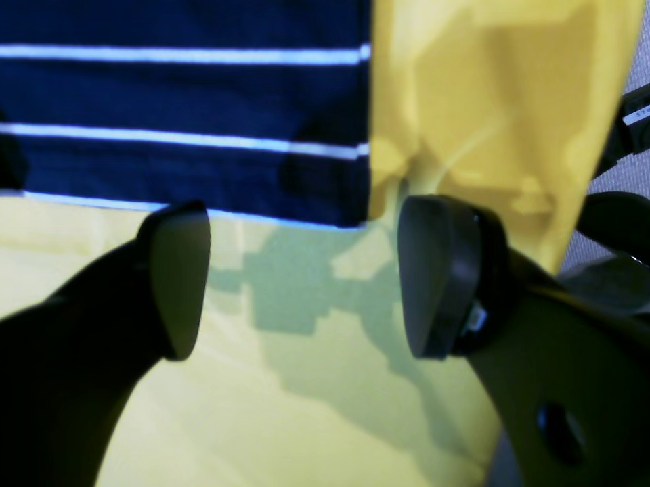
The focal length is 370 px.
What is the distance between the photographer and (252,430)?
0.675ft

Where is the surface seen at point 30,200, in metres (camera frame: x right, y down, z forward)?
(-0.139, -0.020, 0.168)

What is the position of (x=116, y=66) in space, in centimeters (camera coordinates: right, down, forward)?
(-7.9, -6.7, 13.6)

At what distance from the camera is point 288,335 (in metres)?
0.171

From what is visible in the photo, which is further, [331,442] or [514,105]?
[331,442]

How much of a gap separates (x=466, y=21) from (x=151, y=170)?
0.412ft

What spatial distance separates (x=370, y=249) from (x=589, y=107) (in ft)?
0.279

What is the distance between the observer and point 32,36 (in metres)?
0.138

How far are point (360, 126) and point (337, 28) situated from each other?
0.031m

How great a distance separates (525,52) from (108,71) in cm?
14.6

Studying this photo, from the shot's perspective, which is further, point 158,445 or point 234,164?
point 158,445

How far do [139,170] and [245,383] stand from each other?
4.60 inches

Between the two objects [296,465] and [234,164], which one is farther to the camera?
[296,465]

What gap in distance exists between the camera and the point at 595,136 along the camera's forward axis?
123 mm

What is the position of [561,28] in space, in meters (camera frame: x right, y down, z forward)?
(0.070, -0.064, 0.111)

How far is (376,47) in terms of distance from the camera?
4.67 inches

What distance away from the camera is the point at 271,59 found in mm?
124

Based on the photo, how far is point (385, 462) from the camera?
198 millimetres

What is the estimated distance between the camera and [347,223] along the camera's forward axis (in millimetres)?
143

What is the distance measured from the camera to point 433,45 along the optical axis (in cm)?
11.7

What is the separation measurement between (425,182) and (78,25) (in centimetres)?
14.0
